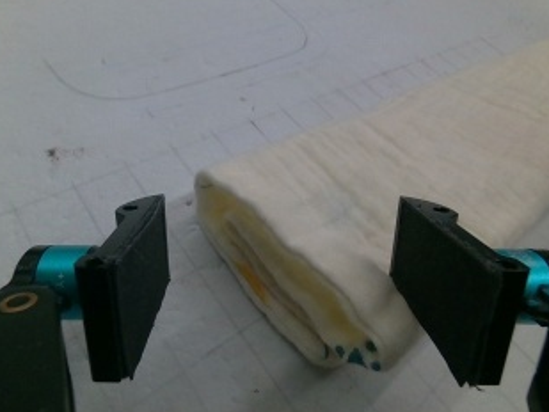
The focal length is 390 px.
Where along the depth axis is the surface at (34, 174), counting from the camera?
0.127 meters
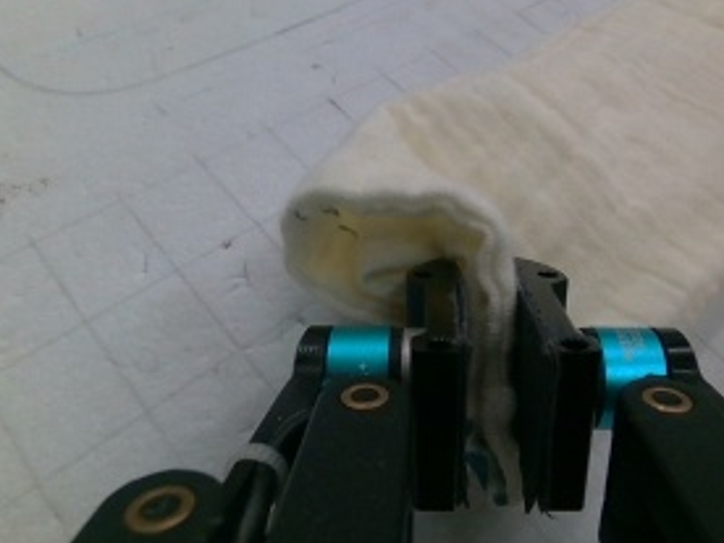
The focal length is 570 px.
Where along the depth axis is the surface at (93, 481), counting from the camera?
0.103 meters
